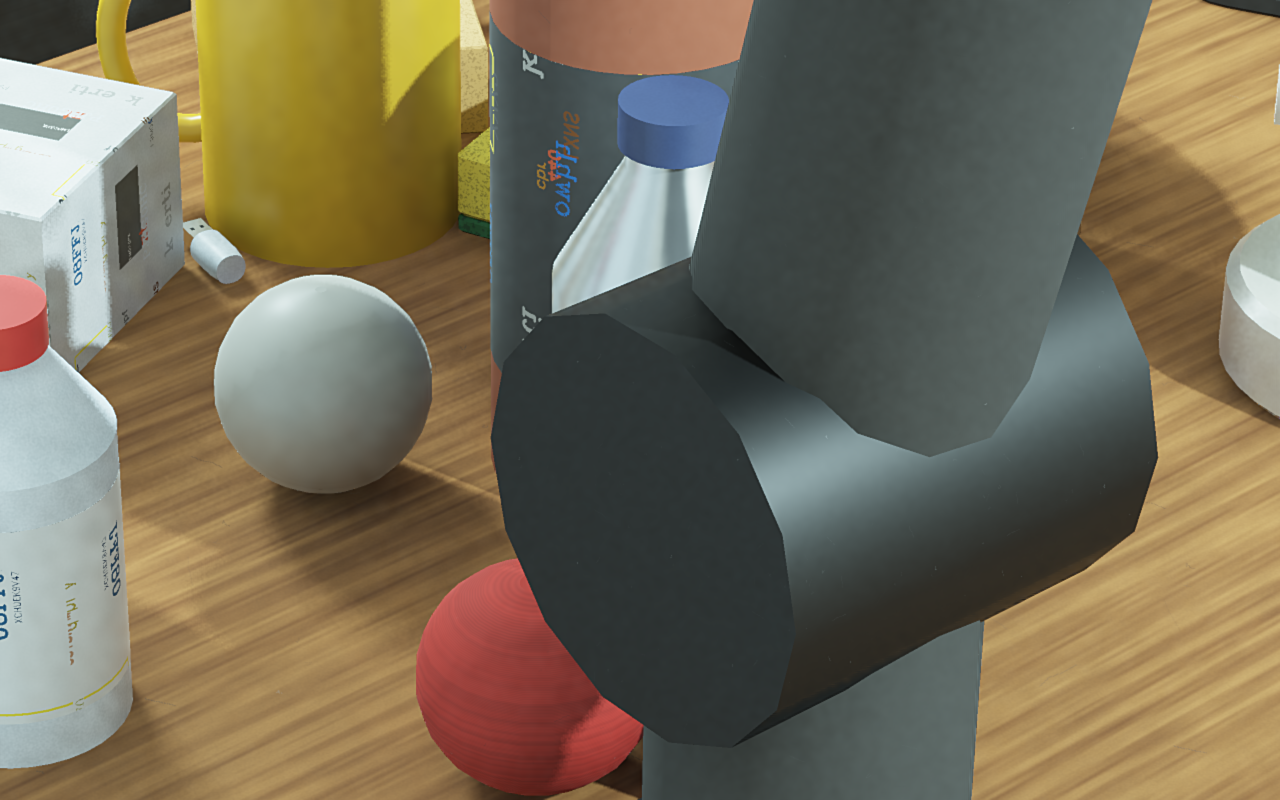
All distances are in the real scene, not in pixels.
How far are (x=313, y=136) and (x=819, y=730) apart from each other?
18.19 inches

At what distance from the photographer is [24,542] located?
1.098 m

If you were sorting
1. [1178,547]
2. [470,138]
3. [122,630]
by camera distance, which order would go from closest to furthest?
[122,630], [1178,547], [470,138]

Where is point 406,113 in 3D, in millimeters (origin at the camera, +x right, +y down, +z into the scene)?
(-78, -95, 1359)

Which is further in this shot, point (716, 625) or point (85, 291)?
point (85, 291)

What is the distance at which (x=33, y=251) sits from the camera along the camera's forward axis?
127.5cm

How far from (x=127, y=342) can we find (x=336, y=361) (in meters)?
0.140

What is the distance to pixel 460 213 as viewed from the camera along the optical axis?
55.59 inches

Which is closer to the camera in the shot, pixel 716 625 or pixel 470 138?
pixel 716 625

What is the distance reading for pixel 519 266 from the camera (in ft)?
3.983

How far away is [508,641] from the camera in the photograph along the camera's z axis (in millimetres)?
1094

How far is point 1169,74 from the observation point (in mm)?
1512

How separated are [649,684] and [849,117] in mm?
161

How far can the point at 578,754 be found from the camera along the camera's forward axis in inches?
43.29

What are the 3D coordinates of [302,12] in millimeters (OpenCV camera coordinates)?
(-110, -126, 1329)

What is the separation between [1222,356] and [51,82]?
39.4 centimetres

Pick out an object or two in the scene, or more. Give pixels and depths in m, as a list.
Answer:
- ball [323, 384]: 1.216 m

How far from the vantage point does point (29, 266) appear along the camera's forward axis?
4.196 feet
